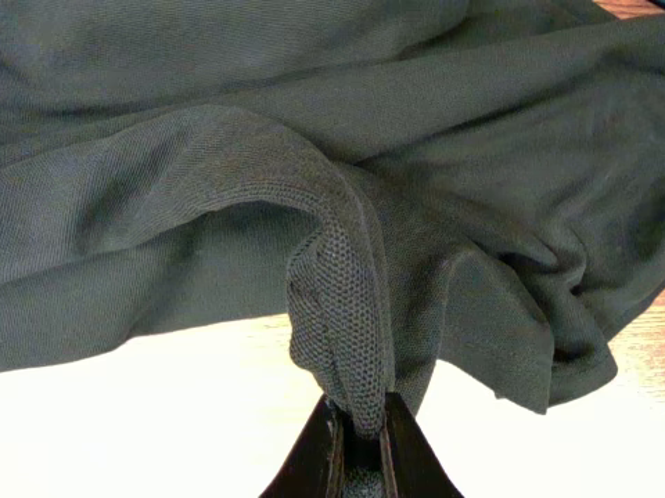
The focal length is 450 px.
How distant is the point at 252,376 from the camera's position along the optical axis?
0.694ft

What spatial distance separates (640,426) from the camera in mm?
228

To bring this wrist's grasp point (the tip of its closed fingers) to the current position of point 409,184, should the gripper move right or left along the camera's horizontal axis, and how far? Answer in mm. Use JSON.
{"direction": "right", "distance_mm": 27}

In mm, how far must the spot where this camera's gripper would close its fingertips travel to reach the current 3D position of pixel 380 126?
119

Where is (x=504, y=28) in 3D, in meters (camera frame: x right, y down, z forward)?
(0.079, -0.101, 0.198)

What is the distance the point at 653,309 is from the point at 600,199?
0.227ft

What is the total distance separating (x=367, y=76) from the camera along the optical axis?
17.8cm

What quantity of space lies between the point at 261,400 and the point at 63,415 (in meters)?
0.086

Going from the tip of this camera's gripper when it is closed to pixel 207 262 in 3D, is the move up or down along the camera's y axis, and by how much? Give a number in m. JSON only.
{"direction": "up", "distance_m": 0.029}

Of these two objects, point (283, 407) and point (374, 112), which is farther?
point (283, 407)

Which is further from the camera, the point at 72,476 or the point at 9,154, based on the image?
the point at 72,476

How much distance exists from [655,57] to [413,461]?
21.8cm

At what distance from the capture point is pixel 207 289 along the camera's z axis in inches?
7.87

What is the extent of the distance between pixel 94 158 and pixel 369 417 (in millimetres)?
136

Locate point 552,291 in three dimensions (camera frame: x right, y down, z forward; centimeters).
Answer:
(10.3, 2.0, 20.3)

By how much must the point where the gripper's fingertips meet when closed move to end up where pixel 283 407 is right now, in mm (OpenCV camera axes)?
(-30, 40, 119)

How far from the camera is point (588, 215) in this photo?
0.211 m

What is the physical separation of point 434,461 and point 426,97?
0.149 m

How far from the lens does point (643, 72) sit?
0.639ft

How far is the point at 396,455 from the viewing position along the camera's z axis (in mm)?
66

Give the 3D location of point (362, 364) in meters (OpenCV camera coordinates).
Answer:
(0.006, 0.022, 0.086)

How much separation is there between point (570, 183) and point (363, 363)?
171 mm

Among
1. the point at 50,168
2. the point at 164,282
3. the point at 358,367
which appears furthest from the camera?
the point at 164,282

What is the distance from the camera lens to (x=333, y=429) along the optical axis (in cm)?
7.7

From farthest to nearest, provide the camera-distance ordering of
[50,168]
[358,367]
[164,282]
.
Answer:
1. [164,282]
2. [50,168]
3. [358,367]

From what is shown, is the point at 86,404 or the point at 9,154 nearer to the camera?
the point at 9,154

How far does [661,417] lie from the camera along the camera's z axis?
0.228m
